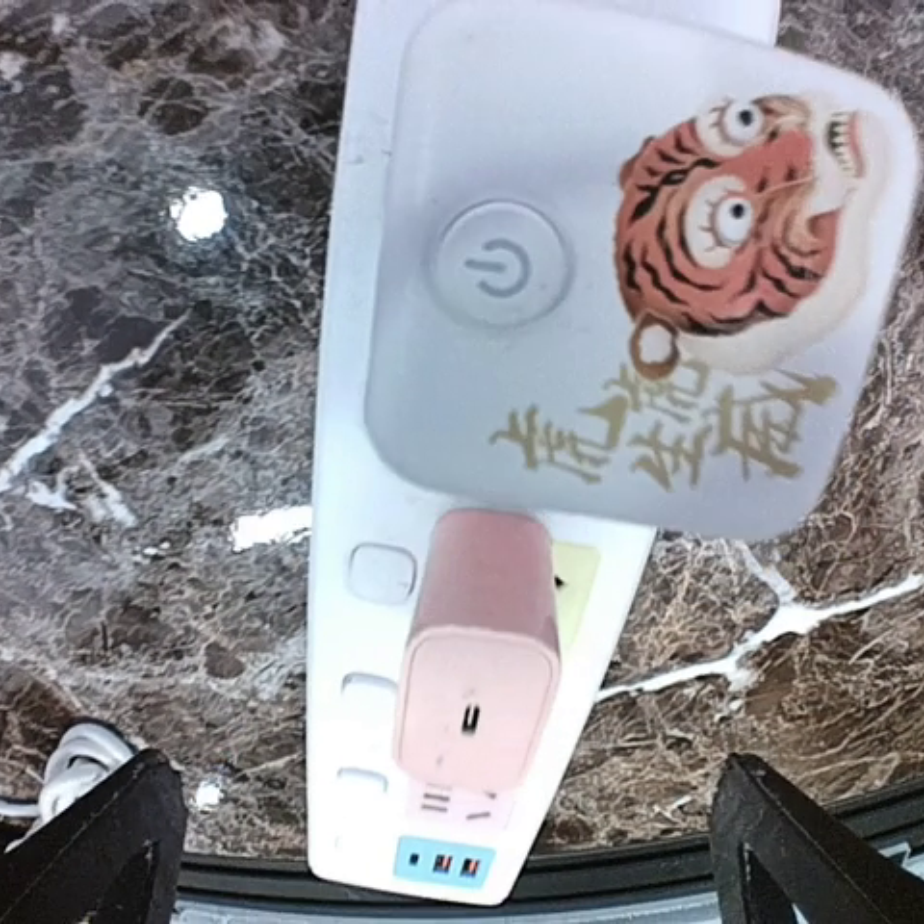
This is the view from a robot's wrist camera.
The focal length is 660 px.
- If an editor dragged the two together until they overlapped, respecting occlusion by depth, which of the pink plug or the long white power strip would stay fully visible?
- The pink plug.
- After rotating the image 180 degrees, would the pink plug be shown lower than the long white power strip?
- Yes.
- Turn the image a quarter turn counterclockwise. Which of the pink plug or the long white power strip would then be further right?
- The long white power strip.
